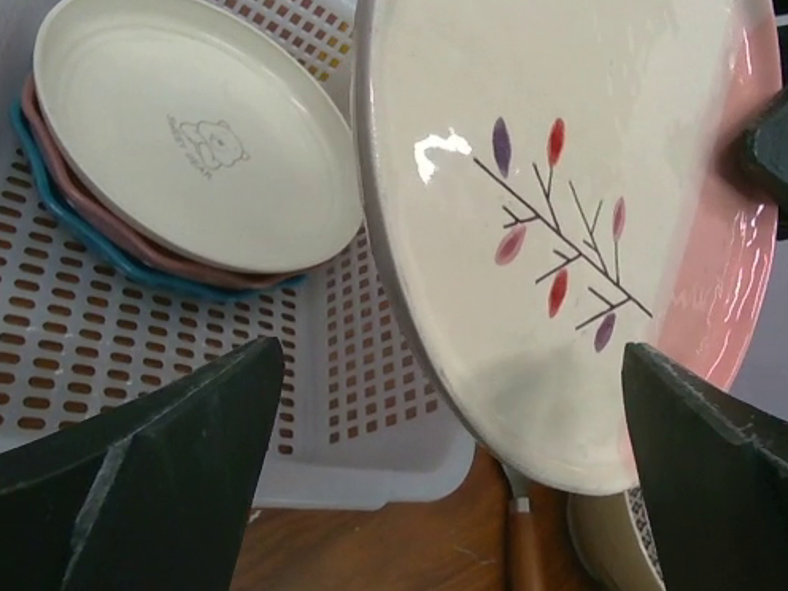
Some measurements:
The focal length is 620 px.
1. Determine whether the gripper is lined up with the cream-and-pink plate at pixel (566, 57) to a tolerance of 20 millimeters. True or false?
false
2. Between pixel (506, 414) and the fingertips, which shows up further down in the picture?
pixel (506, 414)
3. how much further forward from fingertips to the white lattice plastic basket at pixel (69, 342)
about 88 millimeters
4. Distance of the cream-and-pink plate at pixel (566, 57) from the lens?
about 163 millimeters
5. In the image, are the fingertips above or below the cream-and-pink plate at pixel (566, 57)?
below
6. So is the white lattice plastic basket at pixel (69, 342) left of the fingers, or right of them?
left
